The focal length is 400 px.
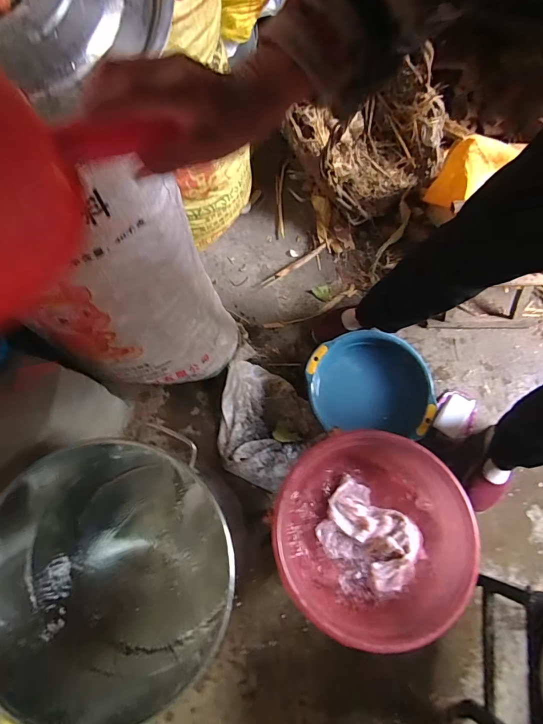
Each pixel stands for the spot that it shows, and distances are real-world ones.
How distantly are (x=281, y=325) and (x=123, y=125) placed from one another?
0.911 m

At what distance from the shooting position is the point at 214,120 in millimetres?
287

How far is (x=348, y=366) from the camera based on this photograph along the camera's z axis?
1.107m

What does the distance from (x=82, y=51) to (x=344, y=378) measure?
86.2 cm

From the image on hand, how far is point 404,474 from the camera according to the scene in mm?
757

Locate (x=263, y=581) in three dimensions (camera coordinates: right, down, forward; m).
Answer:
(-0.019, 0.530, 0.962)

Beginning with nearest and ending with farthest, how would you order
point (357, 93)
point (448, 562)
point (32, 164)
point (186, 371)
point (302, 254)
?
point (32, 164) < point (357, 93) < point (448, 562) < point (186, 371) < point (302, 254)

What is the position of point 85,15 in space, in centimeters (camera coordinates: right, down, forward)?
(-20.4, -37.9, 43.7)

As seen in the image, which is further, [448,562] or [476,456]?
[476,456]

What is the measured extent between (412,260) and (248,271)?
1.831ft

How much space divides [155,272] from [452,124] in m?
1.213

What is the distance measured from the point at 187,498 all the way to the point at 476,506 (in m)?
0.723

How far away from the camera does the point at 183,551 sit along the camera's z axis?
76.8 cm

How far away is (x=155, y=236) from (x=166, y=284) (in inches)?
4.95

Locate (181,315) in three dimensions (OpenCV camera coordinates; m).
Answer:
(-0.193, -0.099, 0.858)

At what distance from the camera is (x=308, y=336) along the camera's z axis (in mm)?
1162

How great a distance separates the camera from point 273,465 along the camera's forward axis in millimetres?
1044

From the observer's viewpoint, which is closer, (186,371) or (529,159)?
(529,159)

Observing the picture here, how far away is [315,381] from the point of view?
97.7 centimetres

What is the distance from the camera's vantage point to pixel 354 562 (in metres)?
0.718

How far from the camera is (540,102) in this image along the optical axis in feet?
4.214

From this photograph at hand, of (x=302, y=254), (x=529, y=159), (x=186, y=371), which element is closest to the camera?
(x=529, y=159)

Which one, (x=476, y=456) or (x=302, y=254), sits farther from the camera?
(x=302, y=254)
